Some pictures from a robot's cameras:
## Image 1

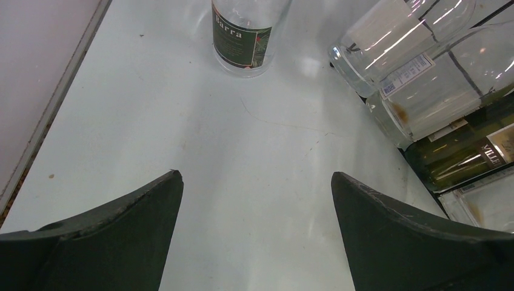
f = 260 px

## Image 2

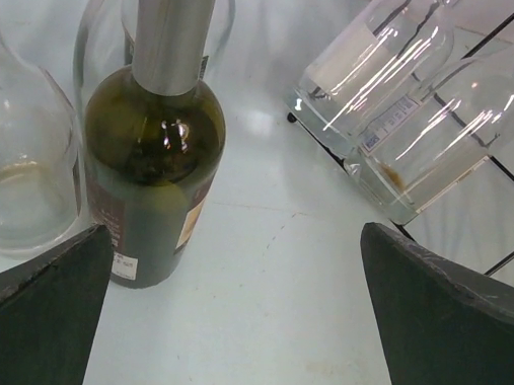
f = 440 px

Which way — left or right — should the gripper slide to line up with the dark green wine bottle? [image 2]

Left

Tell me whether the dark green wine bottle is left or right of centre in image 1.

Right

